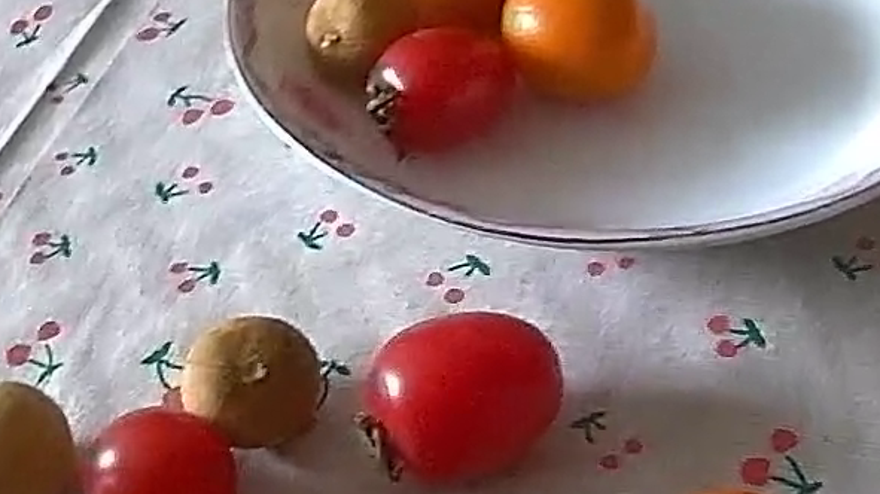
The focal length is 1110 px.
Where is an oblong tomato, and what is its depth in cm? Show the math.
Pixel: (457, 396)
Opposite edges: (375, 427), (562, 365)
Size in pixels = √((562 − 375)² + (427 − 365)²) = 197 px
Actual size ≈ 3.5 cm
Depth = focal length × actual size / size in pixels = 1110 × 3.5 / 197 = 19.7 cm
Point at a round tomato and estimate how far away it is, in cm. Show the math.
Pixel: (161, 479)
Opposite edges: (82, 481), (238, 481)
Size in pixels = 238 − 82 = 156 px
Actual size ≈ 2.9 cm
Depth = focal length × actual size / size in pixels = 1110 × 2.9 / 156 = 20.6 cm
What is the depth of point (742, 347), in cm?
21.2
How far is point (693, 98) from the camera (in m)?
0.246
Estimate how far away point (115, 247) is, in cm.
26.0
